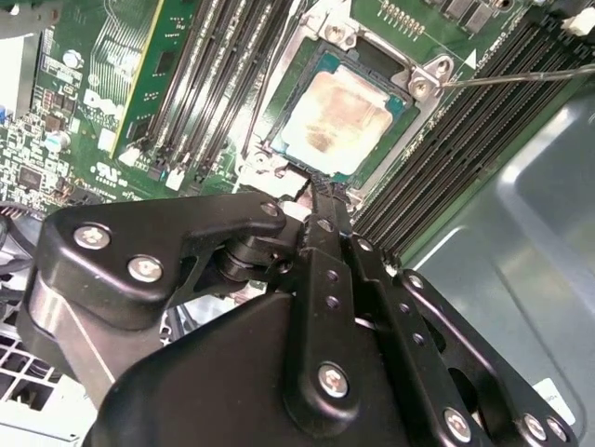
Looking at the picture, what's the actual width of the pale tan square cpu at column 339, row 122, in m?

0.043 m

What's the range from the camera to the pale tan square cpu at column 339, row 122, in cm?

17.5 cm

